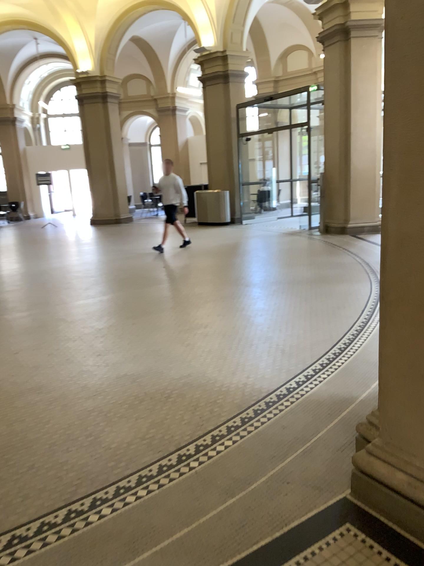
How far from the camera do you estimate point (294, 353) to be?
381 centimetres

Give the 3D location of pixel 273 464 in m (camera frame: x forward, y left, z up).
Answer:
(2.39, -0.31, -0.92)

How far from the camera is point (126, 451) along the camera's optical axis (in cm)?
258

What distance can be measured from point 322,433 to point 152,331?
2282 mm

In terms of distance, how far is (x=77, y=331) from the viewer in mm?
4676

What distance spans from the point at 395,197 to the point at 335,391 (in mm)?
1710

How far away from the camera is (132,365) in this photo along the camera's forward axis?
3.80 metres

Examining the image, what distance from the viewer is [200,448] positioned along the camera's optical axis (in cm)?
256

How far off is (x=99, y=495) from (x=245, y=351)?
1.94 m

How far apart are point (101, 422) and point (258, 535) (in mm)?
1319

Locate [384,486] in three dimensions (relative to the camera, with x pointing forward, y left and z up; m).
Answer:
(1.96, -0.71, -0.85)

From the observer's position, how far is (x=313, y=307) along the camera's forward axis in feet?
16.0

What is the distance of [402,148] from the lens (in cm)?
172

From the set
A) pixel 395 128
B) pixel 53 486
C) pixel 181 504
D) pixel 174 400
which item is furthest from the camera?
pixel 174 400

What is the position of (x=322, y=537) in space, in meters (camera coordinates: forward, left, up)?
(1.91, -0.44, -1.03)

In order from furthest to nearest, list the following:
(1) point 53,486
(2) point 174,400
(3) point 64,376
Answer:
(3) point 64,376
(2) point 174,400
(1) point 53,486

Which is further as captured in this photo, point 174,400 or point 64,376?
point 64,376

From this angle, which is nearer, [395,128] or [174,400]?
[395,128]

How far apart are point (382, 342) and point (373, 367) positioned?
5.36ft

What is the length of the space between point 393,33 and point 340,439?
196 centimetres

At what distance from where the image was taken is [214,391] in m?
3.25

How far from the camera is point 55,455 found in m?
2.58
